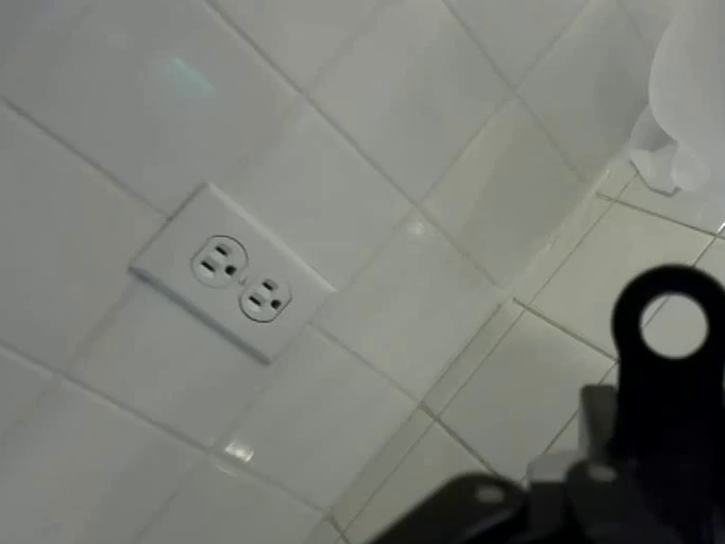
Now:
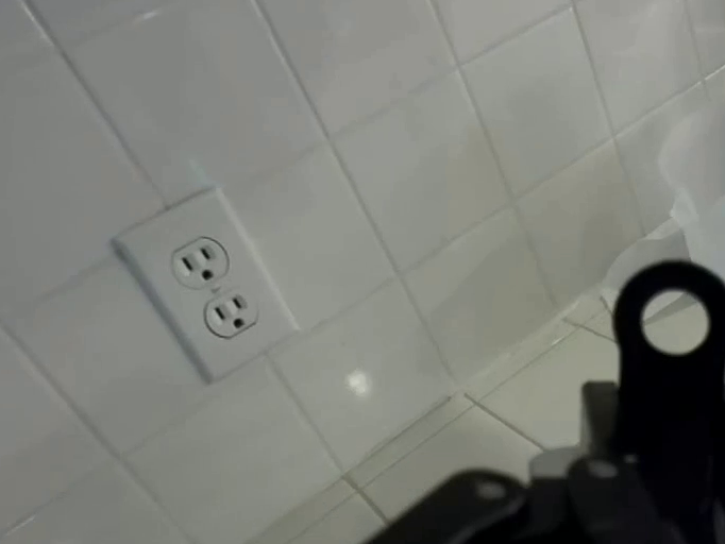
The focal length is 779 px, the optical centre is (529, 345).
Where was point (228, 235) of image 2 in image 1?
[237, 226]
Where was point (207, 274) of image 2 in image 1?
[230, 269]
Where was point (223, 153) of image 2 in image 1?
[204, 147]
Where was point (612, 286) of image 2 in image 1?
[640, 148]
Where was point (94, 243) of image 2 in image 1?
[114, 276]
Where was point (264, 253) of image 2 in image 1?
[277, 230]
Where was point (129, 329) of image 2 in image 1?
[177, 342]
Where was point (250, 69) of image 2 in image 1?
[199, 50]
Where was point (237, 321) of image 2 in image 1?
[274, 302]
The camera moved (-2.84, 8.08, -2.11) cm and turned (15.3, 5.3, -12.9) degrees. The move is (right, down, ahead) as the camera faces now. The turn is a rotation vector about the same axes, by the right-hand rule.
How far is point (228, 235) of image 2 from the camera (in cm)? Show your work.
In image 1: (237, 226)
Lens distortion: small
With the camera's turn undone = (237, 226) rotated by (-15.3, -5.3, 12.9) degrees = (169, 361)
Parallax in y = 361 - 235 = 126 px
Pixels from centre = 361 - 345 = 16 px
Depth = (focal length × move down - pixels from centre × move ahead) / parallax = (779 × 8.08 - 16 × (-2.11)) / 126 = (6294.32 - (-33.76)) / 126 = 6328.08 / 126 = 50.2 cm
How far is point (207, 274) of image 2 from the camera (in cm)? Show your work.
In image 1: (230, 269)
Lens distortion: small
With the camera's turn undone = (230, 269) rotated by (-15.3, -5.3, 12.9) degrees = (147, 402)
Parallax in y = 402 - 274 = 128 px
Pixels from centre = 402 - 345 = 57 px
Depth = (focal length × move down - pixels from centre × move ahead) / parallax = (779 × 8.08 - 57 × (-2.11)) / 128 = (6294.32 - (-120.27)) / 128 = 6414.59 / 128 = 50.1 cm
